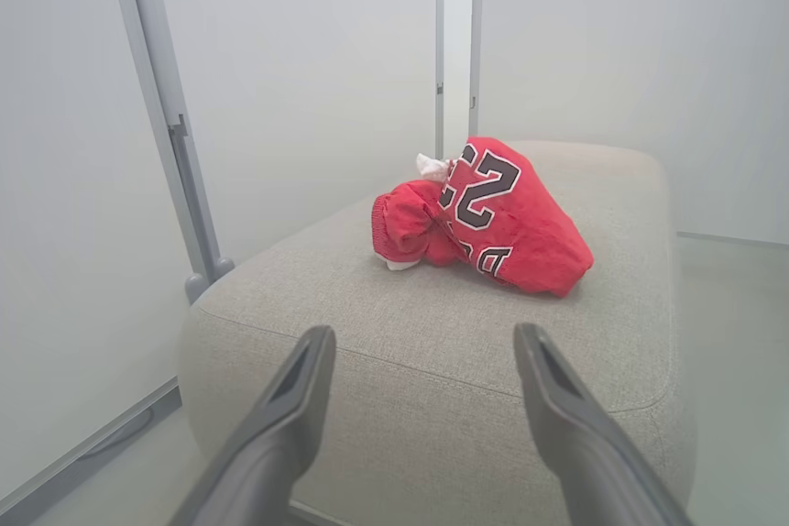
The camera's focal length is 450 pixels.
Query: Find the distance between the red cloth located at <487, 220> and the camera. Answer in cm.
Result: 43.3cm from the camera.
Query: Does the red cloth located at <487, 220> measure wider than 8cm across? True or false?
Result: true
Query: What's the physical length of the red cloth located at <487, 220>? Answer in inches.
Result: around 7.2in
